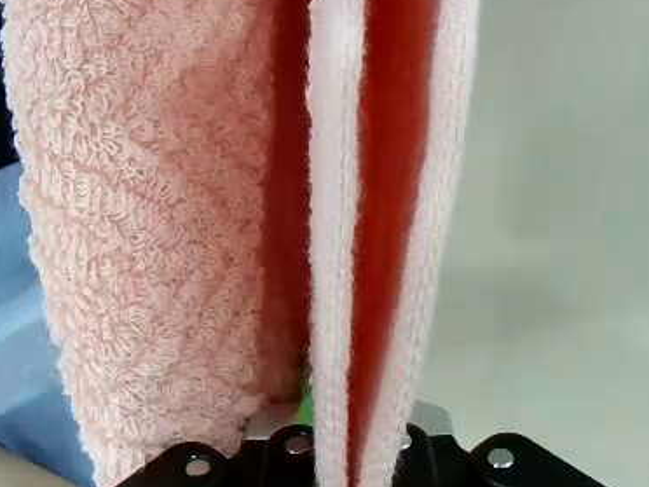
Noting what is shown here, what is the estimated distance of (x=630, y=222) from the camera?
45.6cm

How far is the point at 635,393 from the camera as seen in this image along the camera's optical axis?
0.50 m

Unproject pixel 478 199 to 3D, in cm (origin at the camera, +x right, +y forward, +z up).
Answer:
(11.8, 47.3, 3.3)

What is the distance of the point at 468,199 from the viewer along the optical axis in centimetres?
47.4

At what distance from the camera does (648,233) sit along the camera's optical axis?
1.496 feet

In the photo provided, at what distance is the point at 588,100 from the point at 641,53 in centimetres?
5.6

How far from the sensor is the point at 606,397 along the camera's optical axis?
502 millimetres

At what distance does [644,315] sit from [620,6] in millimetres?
250

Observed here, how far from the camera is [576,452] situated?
522 mm

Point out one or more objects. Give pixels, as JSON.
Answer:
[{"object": "towel", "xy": [178, 112]}]

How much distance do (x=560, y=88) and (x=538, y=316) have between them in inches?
7.22

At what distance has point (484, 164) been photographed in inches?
18.30

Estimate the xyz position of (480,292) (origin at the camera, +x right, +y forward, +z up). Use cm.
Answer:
(12.4, 49.4, -4.0)

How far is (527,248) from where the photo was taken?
0.48 meters
